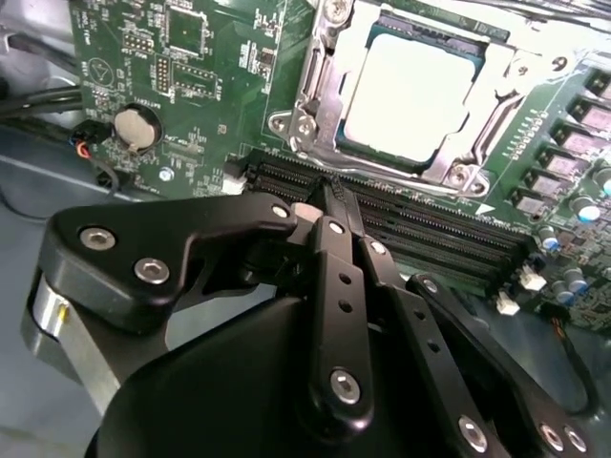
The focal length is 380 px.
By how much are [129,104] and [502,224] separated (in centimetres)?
18.6

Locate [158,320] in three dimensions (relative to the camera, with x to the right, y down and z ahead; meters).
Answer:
(-0.027, 0.018, 0.070)

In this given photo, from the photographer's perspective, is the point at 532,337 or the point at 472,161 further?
the point at 532,337

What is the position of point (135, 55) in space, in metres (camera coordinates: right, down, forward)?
(-0.074, -0.075, 0.164)

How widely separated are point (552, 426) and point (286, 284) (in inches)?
2.77

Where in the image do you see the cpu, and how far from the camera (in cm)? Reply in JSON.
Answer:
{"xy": [408, 94], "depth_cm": 14.5}

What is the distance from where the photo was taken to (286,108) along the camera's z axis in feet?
0.544

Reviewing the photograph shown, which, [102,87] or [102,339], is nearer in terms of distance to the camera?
[102,339]

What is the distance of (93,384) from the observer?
0.066m

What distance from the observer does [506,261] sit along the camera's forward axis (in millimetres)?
186

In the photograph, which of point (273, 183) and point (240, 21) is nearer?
point (240, 21)

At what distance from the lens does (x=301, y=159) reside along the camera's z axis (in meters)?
0.179

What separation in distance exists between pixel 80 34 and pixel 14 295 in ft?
0.373

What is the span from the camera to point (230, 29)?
15.0 centimetres

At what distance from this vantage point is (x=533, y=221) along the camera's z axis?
177 mm

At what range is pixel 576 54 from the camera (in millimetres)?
132

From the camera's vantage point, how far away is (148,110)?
178 millimetres

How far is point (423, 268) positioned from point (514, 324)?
0.058 m

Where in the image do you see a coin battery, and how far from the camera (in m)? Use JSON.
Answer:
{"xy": [138, 126], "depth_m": 0.178}
